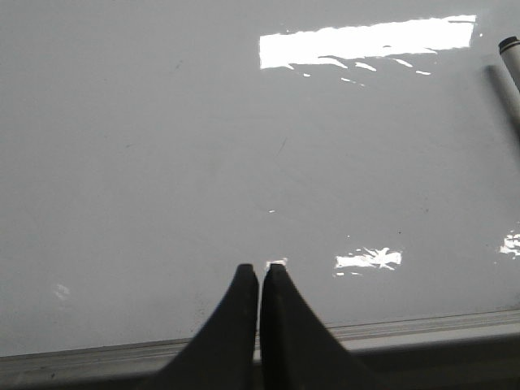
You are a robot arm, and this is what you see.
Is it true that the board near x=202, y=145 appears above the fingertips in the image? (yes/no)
Yes.
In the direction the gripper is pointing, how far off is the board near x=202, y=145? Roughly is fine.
Around 7 inches.
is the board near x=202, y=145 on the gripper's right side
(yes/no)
No.
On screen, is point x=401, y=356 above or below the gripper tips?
Below.
